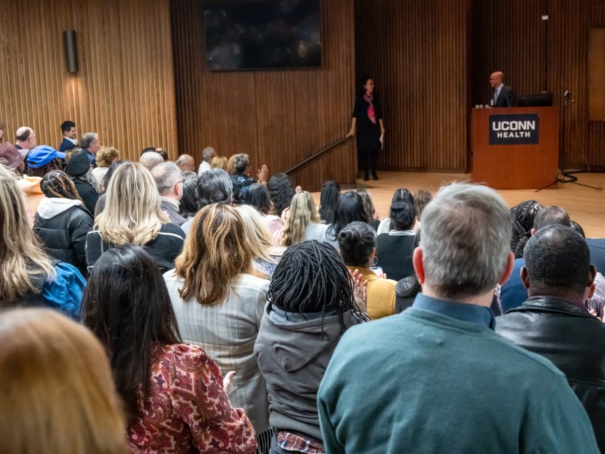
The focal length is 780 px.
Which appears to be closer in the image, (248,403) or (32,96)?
(248,403)

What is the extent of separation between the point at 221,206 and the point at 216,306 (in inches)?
17.5

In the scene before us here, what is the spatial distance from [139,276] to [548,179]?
936 centimetres

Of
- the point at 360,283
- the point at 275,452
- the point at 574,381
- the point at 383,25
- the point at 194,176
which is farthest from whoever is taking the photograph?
the point at 383,25

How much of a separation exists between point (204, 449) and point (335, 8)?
389 inches

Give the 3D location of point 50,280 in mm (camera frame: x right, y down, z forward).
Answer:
(-829, 177, 2571)

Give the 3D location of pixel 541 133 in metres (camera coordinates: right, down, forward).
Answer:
(3.15, -1.23, 10.33)

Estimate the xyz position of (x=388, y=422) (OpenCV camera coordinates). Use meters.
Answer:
(0.17, 0.39, 1.55)

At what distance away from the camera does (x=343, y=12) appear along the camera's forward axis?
1115cm

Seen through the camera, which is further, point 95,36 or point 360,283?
point 95,36

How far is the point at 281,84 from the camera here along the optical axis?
11484 millimetres

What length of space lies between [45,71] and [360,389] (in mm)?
10183

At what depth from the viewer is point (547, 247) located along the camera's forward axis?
2.28m

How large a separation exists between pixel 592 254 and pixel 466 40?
8.78m

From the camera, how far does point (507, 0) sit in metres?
12.5

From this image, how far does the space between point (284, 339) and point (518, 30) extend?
11.3m

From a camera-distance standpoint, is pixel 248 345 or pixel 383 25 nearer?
pixel 248 345

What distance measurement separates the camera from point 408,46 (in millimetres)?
12871

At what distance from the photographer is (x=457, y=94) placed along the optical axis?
40.8ft

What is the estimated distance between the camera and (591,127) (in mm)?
12244

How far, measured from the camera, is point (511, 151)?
34.2 ft

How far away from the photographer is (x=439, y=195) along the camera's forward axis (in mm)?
1640

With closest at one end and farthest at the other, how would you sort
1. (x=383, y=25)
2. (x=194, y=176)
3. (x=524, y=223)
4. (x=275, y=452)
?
(x=275, y=452) → (x=524, y=223) → (x=194, y=176) → (x=383, y=25)
